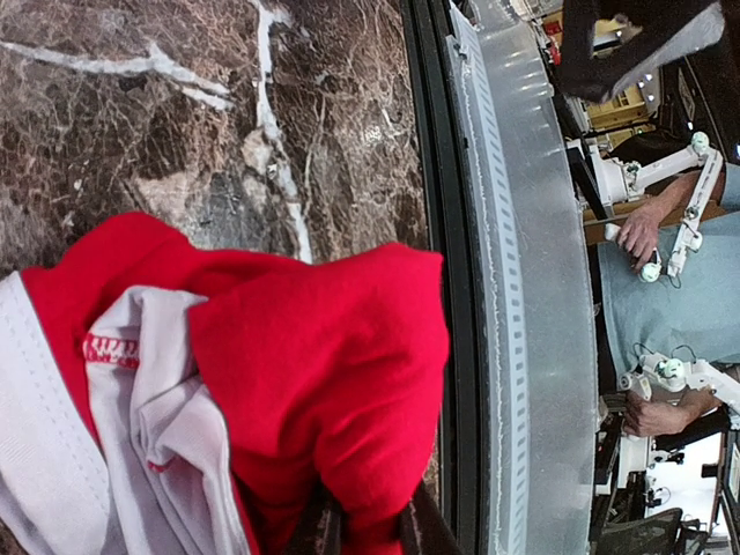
Prompt: Which is more close to camera, the spot at pixel column 285, row 58 or the spot at pixel column 398, row 260?
Response: the spot at pixel column 398, row 260

Prompt: Which is more close to camera, the spot at pixel column 464, row 426 or the spot at pixel column 504, row 331?
Response: the spot at pixel column 464, row 426

Prompt: Along the viewing direction, how far away is the spot at pixel column 441, row 332? Roughly is fine.
Response: about 82 mm

Prompt: Say the depth of the spot at pixel column 340, row 354. Roughly is fine.
Response: about 76 mm

